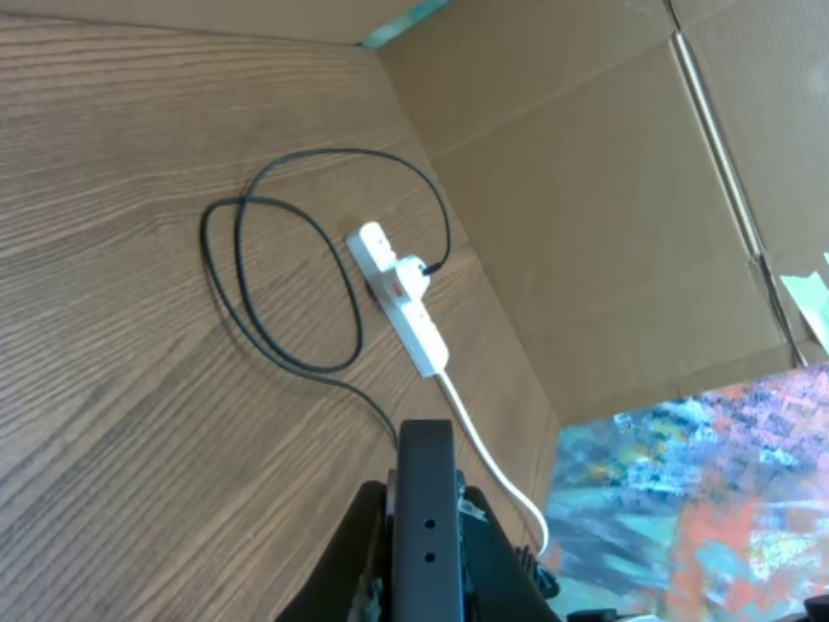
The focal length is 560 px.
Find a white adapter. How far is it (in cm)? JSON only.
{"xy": [398, 279], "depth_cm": 66.1}
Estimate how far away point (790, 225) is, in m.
0.882
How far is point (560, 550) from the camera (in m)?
1.264
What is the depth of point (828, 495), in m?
1.034
